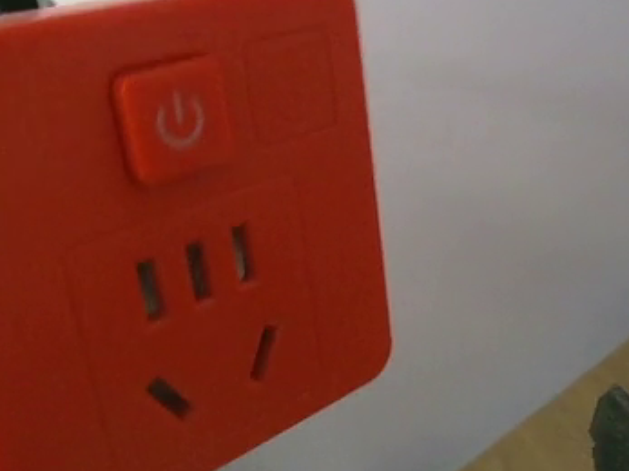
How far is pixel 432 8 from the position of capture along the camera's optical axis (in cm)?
63.9

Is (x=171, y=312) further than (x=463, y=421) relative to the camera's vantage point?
No

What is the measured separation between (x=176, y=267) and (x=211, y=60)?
24 millimetres

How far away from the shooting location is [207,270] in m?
0.086

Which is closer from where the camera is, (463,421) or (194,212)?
(194,212)

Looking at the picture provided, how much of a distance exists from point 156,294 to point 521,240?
0.652m

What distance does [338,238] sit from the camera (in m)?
0.097

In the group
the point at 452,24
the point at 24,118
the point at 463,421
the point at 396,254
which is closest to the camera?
the point at 24,118

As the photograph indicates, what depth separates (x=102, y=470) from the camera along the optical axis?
83 millimetres

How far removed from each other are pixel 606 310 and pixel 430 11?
0.342 metres

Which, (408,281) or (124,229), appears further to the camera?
(408,281)

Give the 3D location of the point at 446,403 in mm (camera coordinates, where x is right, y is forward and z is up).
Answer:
(132, 731, -168)

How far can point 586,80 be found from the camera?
669mm

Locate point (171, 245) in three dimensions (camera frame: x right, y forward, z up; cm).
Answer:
(-1.7, 8.2, -0.1)

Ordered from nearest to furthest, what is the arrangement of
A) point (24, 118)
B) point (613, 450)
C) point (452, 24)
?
point (24, 118)
point (613, 450)
point (452, 24)

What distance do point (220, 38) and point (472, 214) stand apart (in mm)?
628

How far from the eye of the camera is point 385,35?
0.640 metres

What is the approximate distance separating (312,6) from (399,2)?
58.1 cm

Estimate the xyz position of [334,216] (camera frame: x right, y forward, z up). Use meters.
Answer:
(0.003, 0.096, 0.003)

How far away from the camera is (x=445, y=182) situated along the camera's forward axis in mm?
678

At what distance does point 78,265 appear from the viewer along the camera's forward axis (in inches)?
2.96

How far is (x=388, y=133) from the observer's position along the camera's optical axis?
2.171 feet

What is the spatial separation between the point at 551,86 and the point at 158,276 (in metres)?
0.648
